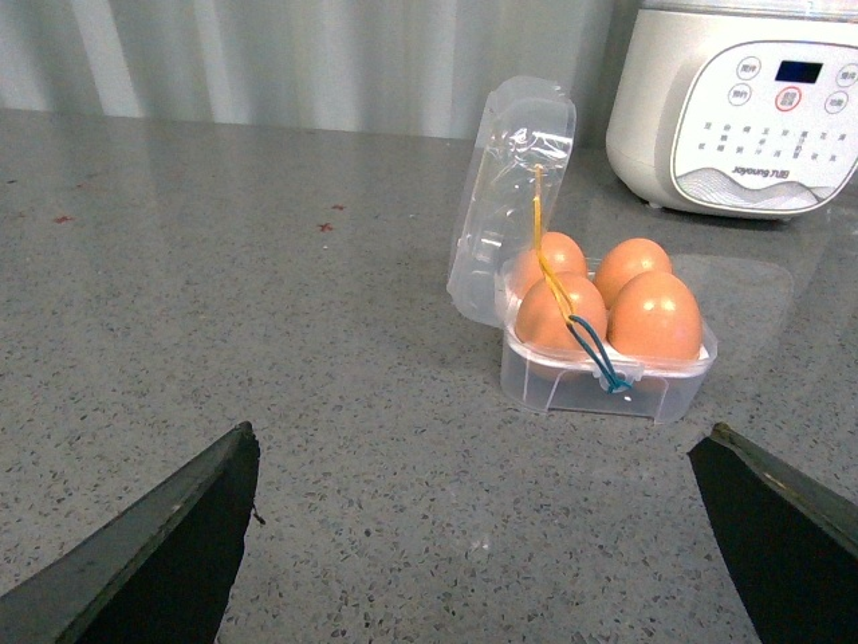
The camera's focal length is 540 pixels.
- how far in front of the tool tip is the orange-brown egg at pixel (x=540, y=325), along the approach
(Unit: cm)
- about 13.1 centimetres
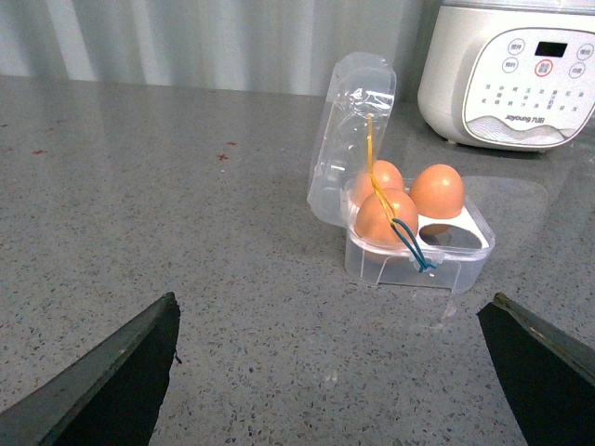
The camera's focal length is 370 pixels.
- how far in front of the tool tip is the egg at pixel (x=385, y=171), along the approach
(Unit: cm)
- about 17.9 centimetres
